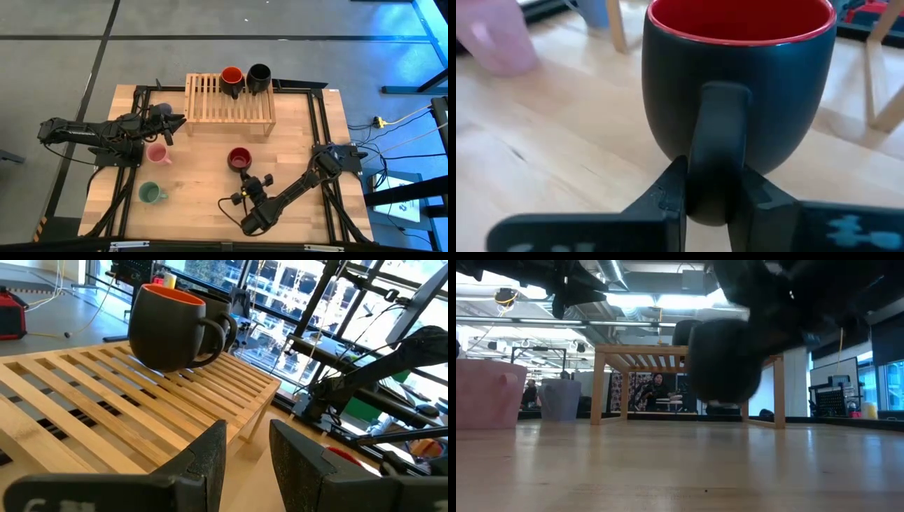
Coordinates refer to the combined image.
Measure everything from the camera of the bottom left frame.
The straight-line distance between the gripper tips and the slats located at (204, 397) is 217 mm.
